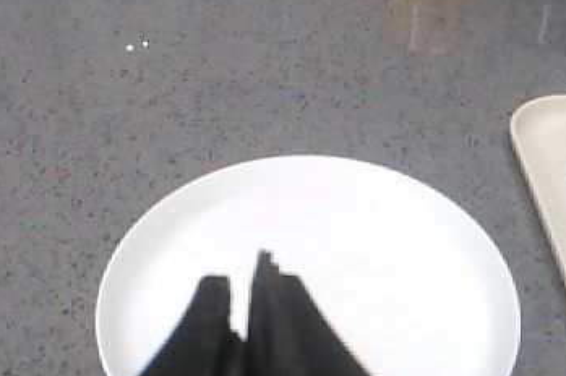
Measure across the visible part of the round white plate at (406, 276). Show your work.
Physical size ~ 18.4 cm
Edge pixels: (112, 256), (518, 321)
Apparent size = sqrt((518 - 112)**2 + (321 - 256)**2) = 411 px
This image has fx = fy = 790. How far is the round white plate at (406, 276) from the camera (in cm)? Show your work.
Depth = focal length * physical size / apparent size = 790 * 18.4 / 411 = 35.4 cm
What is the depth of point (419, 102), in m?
0.488
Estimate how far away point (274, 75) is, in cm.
52.2
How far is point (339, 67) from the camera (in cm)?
52.5
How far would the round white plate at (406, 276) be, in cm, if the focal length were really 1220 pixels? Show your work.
Depth = focal length * physical size / apparent size = 1220 * 18.4 / 411 = 54.6 cm
